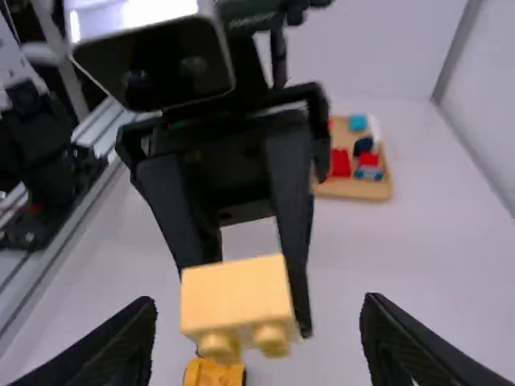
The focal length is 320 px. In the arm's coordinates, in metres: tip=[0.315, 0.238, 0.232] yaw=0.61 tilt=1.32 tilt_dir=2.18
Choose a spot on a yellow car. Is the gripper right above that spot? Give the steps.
Yellow car: at (203, 371)
Where the gripper would land: (260, 312)
Offset right in the image: about -0.052 m
Offset up in the image: about 0.073 m (measured in the arm's xy plane; from this camera angle, the point appears below the landing spot)
Image right, in the arm's axes = (cos(yaw), sin(yaw)) = (cos(0.61), sin(0.61)) = (0.820, 0.573)
Image up, in the arm's axes = (-sin(yaw), cos(yaw)) = (-0.573, 0.820)
Move = offset right * image right + offset up * image up = -0.052 * (0.820, 0.573) + 0.073 * (-0.573, 0.820) = (-0.084, 0.030) m
Goal = tip + move = (0.315, 0.238) + (-0.084, 0.030) = (0.231, 0.268) m
Length of the move = sqrt((-0.084)^2 + 0.030^2) = 0.089 m
Lined up (within 0.02 m)? 0.089 >= 0.02, so no
